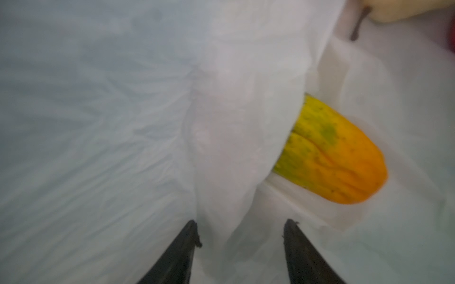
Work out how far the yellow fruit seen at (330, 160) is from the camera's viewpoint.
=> Around 3.4 inches.
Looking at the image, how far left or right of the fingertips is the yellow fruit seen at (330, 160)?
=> Roughly 2.0 inches right for the yellow fruit seen at (330, 160).
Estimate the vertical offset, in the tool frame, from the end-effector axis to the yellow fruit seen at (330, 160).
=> Just 1.6 inches up.
